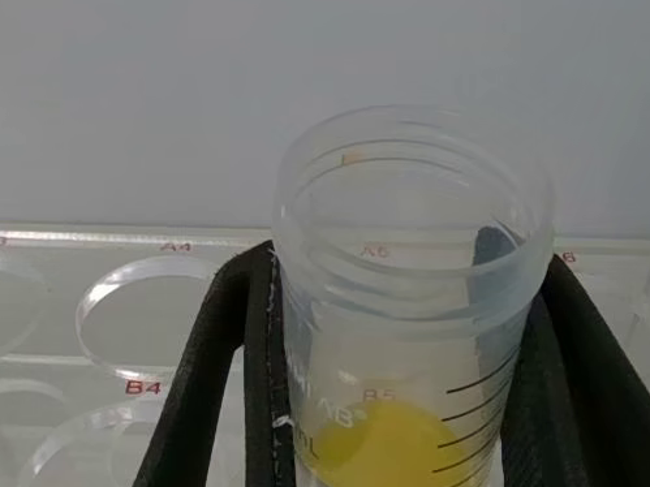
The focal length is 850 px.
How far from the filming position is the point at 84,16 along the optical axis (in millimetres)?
243

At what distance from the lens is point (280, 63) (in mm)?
251

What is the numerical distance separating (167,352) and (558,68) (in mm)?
139

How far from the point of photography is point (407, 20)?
0.243 metres

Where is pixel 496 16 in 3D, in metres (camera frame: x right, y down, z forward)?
(0.048, -0.063, 0.242)

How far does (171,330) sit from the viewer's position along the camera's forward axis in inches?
9.28

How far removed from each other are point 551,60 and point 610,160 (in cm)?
4.2

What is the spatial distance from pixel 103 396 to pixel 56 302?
0.133ft

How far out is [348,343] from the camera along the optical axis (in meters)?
0.115

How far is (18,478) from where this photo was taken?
7.60 inches

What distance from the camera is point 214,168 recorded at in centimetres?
27.4

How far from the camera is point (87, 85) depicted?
0.839 feet

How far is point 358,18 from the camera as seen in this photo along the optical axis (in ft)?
0.796

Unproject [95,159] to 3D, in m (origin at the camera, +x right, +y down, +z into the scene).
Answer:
(-0.073, -0.026, 0.272)

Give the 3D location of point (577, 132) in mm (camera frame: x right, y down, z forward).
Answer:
(78, -34, 264)
